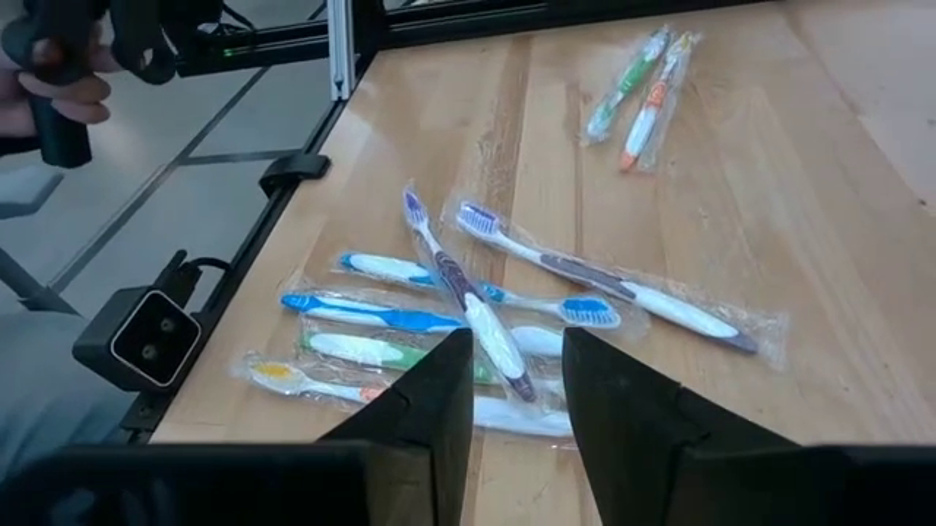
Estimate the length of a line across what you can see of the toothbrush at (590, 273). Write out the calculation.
Actual size ≈ 18.6 cm
Edge pixels: (458, 212), (756, 351)
Size in pixels = sqrt((756 - 458)^2 + (351 - 212)^2) = 329 px
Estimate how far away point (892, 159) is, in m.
0.290
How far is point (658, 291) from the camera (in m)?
0.251
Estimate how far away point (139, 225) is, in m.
1.872
